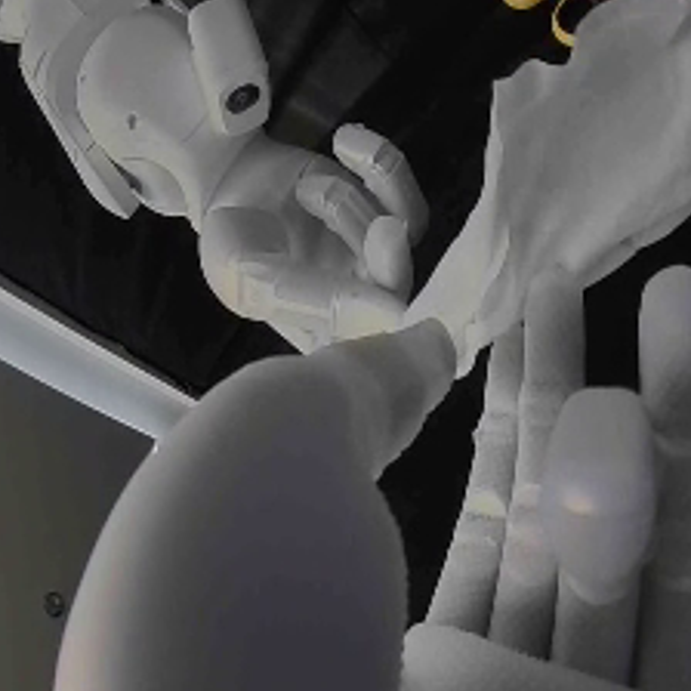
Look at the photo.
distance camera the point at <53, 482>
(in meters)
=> 1.240 m
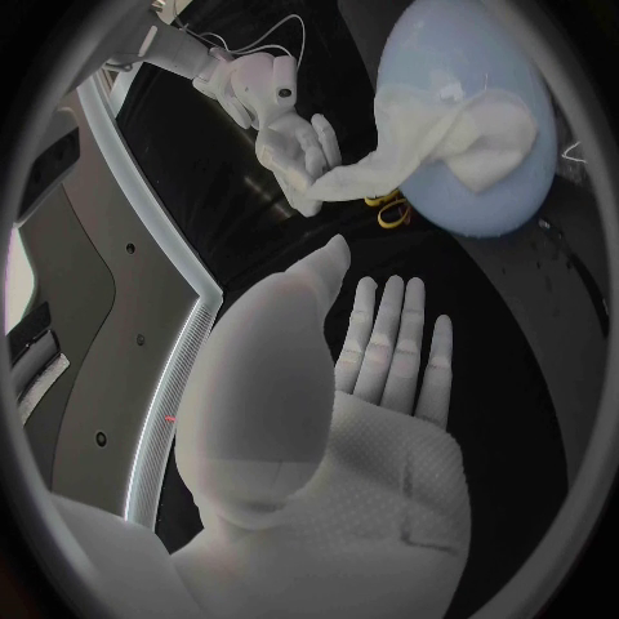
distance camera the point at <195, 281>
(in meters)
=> 1.496 m
